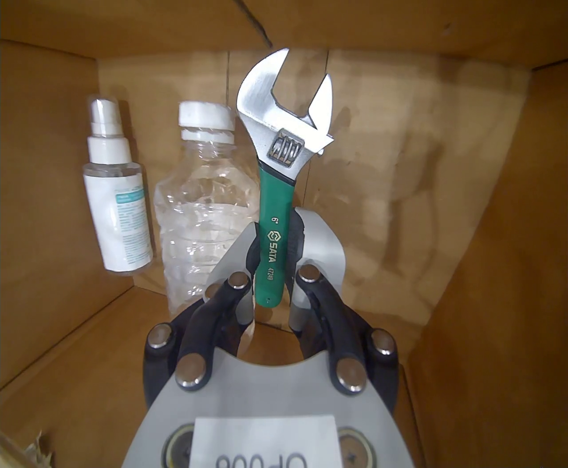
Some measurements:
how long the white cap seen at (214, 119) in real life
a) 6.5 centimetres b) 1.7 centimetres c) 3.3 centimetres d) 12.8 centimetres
c
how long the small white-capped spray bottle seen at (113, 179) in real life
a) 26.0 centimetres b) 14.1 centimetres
b
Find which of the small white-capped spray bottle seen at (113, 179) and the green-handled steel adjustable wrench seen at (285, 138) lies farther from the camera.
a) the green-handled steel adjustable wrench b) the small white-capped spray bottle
b
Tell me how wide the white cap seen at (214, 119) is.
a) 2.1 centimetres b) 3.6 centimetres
a
